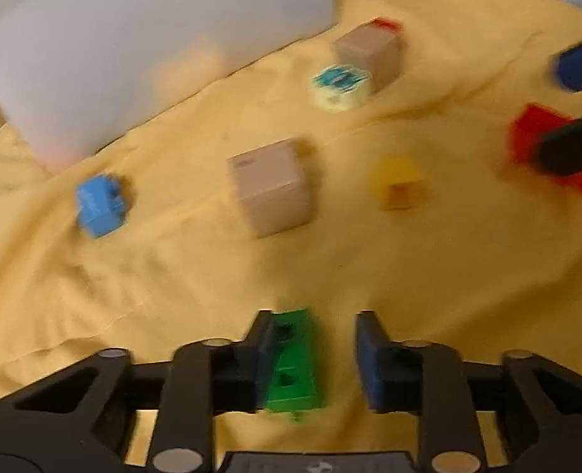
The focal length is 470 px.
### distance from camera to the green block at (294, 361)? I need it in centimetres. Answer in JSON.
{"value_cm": 16.4}

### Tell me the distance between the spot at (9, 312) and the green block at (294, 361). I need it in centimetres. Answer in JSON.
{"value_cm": 16.7}

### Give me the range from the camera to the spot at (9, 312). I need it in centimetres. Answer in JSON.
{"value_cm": 22.4}

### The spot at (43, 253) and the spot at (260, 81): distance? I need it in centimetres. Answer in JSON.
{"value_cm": 17.5}

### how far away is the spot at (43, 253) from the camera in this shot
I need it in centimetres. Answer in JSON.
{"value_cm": 24.2}

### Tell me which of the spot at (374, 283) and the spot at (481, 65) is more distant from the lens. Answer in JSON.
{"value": "spot at (481, 65)"}

